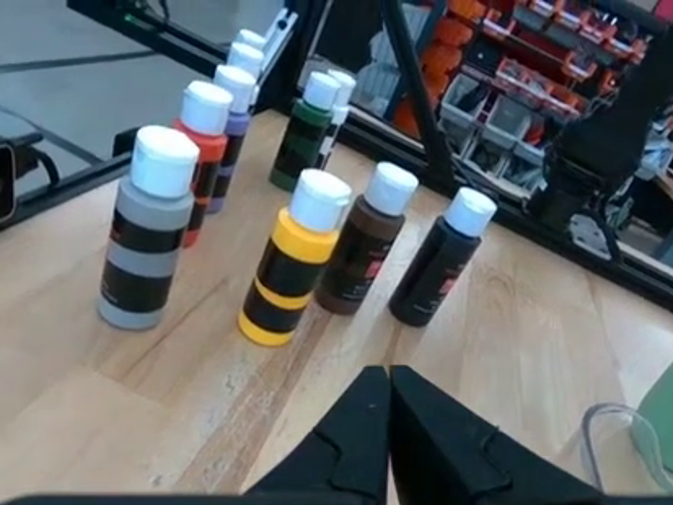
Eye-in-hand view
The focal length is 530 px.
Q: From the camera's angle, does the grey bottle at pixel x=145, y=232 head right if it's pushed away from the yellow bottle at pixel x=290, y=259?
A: No.
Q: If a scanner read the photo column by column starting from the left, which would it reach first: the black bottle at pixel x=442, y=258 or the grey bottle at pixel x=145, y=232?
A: The grey bottle.
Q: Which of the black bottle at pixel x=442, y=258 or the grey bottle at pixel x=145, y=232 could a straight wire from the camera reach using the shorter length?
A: The grey bottle.
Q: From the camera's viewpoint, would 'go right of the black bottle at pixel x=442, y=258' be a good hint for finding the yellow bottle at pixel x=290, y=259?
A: No.
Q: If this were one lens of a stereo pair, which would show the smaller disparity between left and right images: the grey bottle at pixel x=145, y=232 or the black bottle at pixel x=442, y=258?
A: The black bottle.
